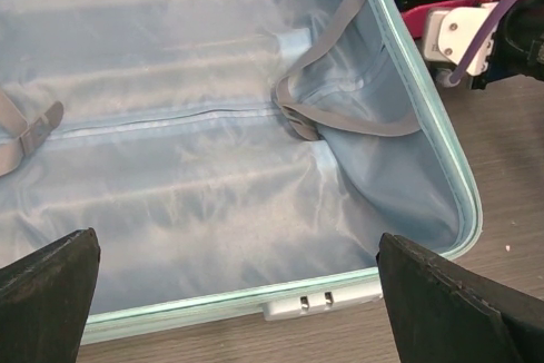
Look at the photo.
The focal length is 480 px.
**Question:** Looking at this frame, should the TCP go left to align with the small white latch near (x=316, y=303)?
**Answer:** Nope

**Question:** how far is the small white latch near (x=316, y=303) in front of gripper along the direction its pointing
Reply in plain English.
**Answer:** Approximately 2.4 inches.

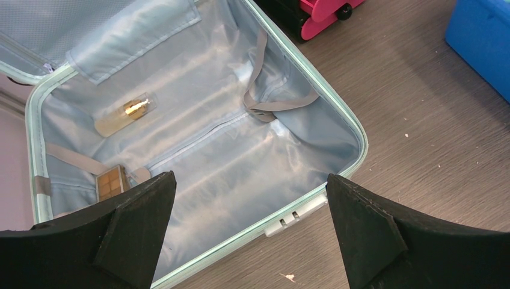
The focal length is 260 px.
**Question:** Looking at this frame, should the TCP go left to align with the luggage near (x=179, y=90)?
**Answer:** Yep

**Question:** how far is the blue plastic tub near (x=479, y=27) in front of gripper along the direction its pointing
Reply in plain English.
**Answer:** Approximately 11.1 inches.

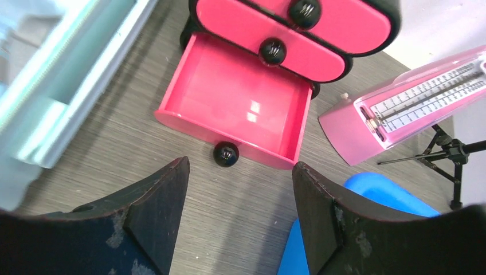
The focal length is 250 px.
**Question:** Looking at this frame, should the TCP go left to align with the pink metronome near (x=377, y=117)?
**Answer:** Nope

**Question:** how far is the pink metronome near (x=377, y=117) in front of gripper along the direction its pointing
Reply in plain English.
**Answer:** Approximately 6.0 inches.

